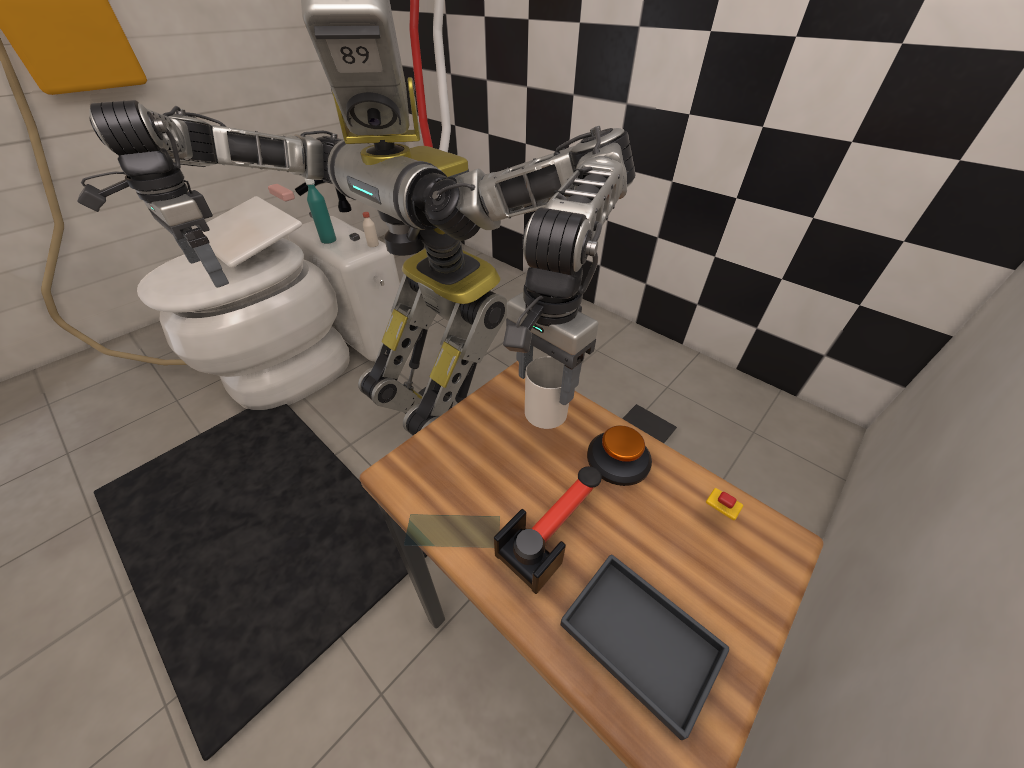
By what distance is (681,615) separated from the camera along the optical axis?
0.528m

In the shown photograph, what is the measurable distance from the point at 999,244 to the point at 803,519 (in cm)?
102.7

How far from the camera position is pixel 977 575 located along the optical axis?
0.622 meters

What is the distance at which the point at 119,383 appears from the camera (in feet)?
6.469

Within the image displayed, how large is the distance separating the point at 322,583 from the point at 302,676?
24.1cm

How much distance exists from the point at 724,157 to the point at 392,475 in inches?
68.16

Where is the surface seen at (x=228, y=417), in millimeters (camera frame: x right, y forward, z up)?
(-1243, 1820, -147)

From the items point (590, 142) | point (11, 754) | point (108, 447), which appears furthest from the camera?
point (108, 447)

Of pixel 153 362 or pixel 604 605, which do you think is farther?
pixel 153 362

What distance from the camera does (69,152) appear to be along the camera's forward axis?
70.70 inches

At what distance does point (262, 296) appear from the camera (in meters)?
1.593

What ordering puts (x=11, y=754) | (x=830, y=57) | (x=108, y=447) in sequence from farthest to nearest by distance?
(x=108, y=447) → (x=830, y=57) → (x=11, y=754)

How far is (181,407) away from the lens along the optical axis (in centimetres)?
186.2

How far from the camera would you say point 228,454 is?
5.436 feet

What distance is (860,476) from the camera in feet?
4.781

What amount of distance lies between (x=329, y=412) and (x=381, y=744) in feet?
3.990

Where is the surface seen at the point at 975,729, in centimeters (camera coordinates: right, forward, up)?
(53.1, 47.5, -39.6)

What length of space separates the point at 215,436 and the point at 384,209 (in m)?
1.409

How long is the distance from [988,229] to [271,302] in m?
2.391

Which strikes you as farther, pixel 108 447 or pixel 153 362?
pixel 153 362

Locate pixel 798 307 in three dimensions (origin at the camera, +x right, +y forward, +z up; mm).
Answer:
(1186, 1718, 317)

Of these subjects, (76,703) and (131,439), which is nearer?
(76,703)

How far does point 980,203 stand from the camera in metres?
1.235
